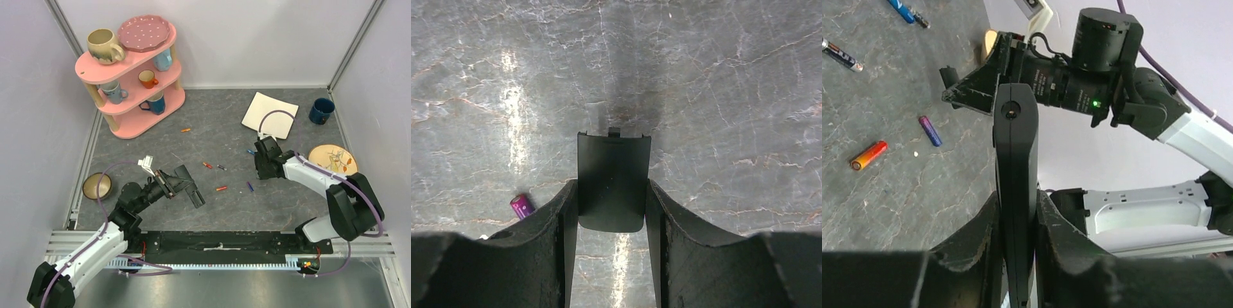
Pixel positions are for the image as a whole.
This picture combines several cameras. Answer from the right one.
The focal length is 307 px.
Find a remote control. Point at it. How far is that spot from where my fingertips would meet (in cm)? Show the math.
Where the fingertips would meet: pixel (1019, 196), depth: about 14.9 cm
Remote control: pixel (1017, 140), depth: about 8.8 cm
Ahead = object depth - fingertip depth = 8.8 - 14.9 = -6.1 cm
Right of the fingertips: about 0.1 cm
Down from the fingertips: about -2.4 cm
Straight-line distance = sqrt(ahead^2 + right^2 + down^2) = sqrt((-6.1)^2 + 0.1^2 + (-2.4)^2) = 6.6 cm
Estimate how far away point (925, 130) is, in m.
0.384
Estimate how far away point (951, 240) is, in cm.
8.6
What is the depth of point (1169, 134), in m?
0.388
